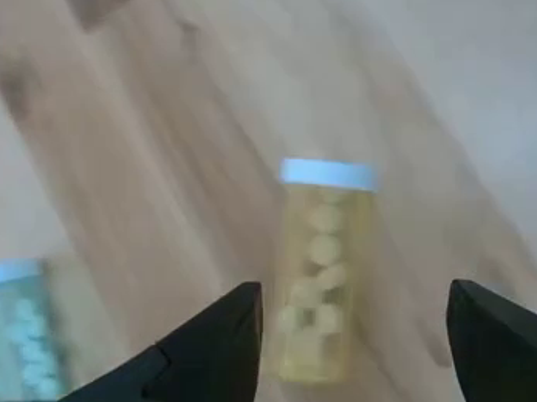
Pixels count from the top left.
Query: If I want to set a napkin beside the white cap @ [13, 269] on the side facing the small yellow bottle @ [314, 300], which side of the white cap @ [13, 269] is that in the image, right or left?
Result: right
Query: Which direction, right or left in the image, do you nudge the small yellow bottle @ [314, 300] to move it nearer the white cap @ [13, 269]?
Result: left
